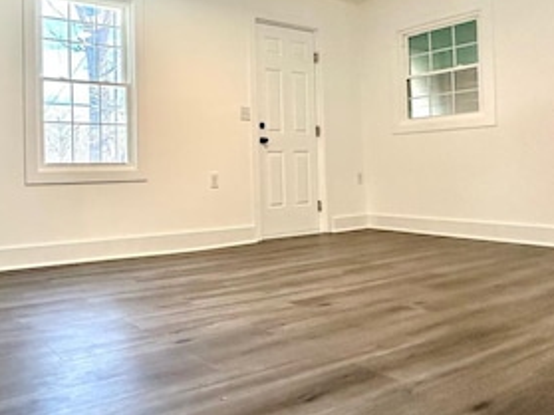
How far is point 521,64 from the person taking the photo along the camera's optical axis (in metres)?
5.05

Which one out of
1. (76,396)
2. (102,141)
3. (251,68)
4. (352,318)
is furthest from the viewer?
(251,68)

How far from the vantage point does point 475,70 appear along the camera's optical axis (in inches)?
212

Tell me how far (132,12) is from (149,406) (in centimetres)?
340

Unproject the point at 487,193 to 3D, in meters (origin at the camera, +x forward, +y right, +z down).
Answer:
(5.38, 1.82, -0.18)

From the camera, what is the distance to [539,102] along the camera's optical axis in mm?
4999

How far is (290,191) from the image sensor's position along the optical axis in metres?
5.48

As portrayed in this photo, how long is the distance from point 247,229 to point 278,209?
514 mm

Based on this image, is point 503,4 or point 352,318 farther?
point 503,4

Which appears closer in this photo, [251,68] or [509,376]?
[509,376]

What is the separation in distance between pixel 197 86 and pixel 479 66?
267 cm

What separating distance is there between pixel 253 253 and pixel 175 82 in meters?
1.60

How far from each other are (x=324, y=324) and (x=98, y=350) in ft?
3.32

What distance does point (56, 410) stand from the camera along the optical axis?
58.3 inches

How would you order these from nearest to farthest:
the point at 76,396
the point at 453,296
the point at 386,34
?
the point at 76,396 → the point at 453,296 → the point at 386,34

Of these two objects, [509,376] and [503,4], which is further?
[503,4]

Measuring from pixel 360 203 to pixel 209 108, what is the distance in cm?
234

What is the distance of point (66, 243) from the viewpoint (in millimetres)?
3696

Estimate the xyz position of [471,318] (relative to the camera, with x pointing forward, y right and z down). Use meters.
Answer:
(2.68, 0.82, 0.48)

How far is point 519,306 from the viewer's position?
9.63ft

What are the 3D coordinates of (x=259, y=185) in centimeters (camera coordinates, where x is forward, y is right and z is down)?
(510, -23, -24)

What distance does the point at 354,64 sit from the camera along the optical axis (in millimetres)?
6110

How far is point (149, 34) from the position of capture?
4.15 metres
